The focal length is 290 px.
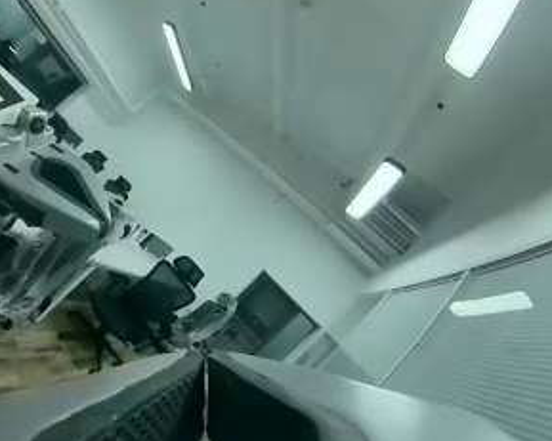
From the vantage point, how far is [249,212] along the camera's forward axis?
4621 mm

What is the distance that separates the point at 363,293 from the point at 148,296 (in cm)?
281.6

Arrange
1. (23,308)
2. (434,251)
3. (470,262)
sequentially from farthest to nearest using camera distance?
(434,251) → (470,262) → (23,308)

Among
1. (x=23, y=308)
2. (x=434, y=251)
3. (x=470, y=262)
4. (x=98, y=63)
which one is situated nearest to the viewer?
(x=23, y=308)

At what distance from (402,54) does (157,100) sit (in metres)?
4.506

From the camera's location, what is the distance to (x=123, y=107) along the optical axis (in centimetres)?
475.6

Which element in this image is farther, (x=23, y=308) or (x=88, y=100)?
(x=88, y=100)

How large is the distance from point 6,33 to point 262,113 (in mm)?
4429

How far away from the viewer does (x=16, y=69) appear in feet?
10.513

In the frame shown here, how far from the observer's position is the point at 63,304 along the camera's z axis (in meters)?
2.299

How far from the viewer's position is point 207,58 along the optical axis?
159.01 inches

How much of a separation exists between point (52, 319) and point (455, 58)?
3410 millimetres

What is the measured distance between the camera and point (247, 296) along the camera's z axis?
4481 millimetres

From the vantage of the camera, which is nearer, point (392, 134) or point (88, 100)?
point (392, 134)

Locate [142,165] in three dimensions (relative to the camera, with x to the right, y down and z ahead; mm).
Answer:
(-2390, -1016, 4759)

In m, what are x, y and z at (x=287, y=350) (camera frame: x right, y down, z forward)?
(0.226, 2.003, 4.315)

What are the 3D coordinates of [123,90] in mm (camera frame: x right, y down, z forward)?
(-2802, -2497, 4626)

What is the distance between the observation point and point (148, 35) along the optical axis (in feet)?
13.878

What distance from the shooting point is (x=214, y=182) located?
4.725 metres

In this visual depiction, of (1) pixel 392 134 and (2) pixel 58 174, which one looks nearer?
(2) pixel 58 174

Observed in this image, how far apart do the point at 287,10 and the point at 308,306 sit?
3872 millimetres

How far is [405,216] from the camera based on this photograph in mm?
3536

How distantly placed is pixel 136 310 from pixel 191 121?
380.9 cm
